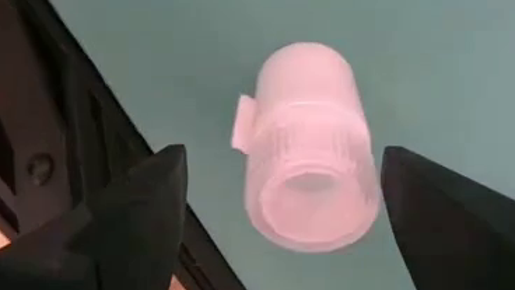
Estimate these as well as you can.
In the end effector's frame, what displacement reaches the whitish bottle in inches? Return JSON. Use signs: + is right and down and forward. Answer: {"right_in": 0.2, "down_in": -0.3, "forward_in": -0.2}
